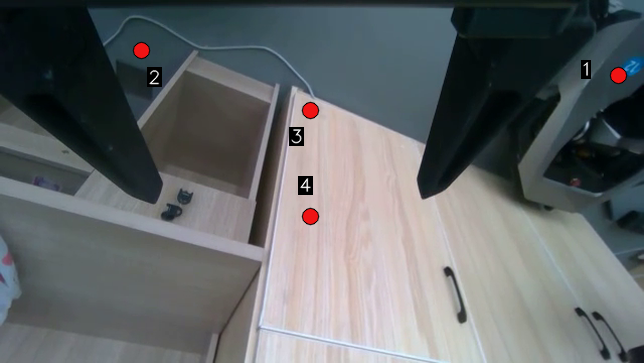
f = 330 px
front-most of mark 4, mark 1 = mark 4
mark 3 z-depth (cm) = 98
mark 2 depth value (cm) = 102
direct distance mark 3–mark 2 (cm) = 56
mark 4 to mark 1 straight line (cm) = 94
